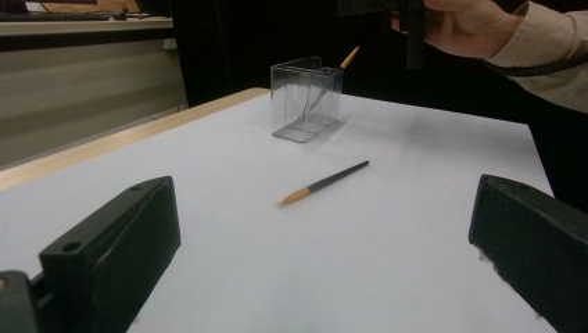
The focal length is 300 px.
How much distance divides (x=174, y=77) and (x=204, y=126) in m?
1.484

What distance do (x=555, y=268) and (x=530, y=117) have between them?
0.959 metres

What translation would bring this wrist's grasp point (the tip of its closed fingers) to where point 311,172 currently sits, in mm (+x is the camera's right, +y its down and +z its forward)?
(11, 0, 248)

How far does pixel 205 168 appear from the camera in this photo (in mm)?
362

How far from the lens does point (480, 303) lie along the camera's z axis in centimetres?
20.8

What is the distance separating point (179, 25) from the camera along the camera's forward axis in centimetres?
125.0

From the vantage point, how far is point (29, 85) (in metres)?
1.180

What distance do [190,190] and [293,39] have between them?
3.468 ft

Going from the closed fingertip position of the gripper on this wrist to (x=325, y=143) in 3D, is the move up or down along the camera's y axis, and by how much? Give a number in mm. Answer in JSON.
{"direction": "up", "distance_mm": 41}

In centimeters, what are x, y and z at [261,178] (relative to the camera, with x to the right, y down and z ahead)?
(-3.8, 1.3, 34.7)

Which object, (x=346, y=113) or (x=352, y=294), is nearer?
(x=352, y=294)

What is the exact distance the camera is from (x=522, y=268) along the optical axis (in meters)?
0.073

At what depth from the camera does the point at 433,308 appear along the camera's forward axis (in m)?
0.203

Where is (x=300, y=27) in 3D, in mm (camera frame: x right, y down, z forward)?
(23, -549, 1179)

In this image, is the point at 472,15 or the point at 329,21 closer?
the point at 472,15

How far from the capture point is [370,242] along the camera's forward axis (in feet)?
0.849

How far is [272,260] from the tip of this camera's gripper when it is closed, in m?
0.142

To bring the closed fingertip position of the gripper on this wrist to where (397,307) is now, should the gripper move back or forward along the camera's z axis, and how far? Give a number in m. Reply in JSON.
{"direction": "forward", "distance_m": 0.090}

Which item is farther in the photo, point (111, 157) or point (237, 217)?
point (111, 157)

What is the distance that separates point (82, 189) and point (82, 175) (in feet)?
0.105

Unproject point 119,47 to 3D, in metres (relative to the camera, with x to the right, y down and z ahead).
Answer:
(-0.844, -0.576, 1.446)

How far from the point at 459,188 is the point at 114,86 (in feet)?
5.313

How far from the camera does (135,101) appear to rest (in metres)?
1.597

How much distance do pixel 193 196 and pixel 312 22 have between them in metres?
1.024

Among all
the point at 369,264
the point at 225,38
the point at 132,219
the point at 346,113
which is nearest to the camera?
the point at 132,219

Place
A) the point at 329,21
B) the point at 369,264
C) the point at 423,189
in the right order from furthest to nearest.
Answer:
the point at 329,21, the point at 423,189, the point at 369,264

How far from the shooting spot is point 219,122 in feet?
1.627
